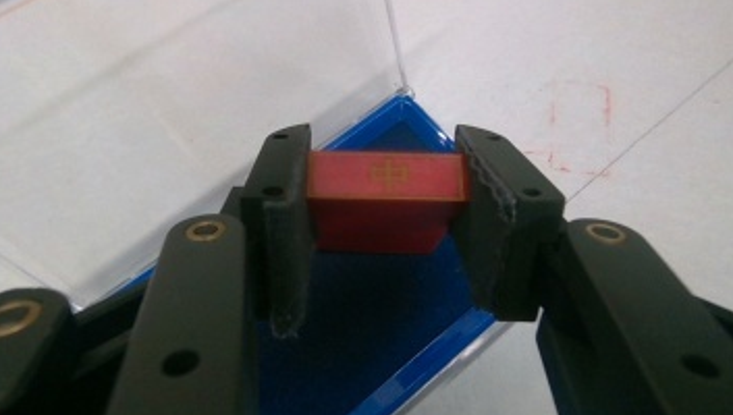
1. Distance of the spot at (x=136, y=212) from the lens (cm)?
It's roughly 17.1cm from the lens.
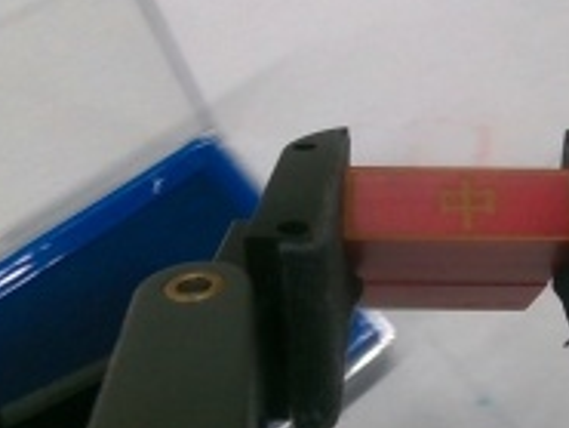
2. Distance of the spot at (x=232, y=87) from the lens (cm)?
It's roughly 24.2cm from the lens.
